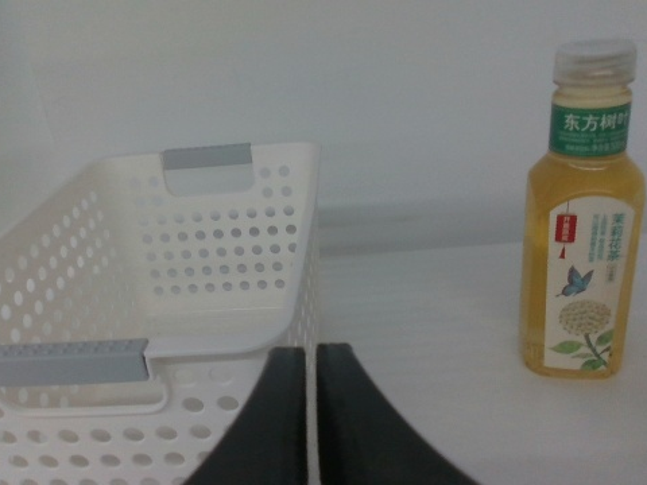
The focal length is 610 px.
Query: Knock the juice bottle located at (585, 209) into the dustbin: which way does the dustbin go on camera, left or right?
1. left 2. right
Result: 1. left
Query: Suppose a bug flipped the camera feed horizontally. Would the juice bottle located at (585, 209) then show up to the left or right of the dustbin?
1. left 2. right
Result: 1. left
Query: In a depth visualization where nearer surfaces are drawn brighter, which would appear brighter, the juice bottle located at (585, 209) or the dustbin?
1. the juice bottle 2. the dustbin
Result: 1. the juice bottle
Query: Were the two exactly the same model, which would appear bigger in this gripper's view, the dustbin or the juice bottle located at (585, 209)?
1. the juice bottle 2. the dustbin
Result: 1. the juice bottle
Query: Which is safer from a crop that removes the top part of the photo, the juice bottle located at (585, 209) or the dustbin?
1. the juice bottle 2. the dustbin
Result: 2. the dustbin
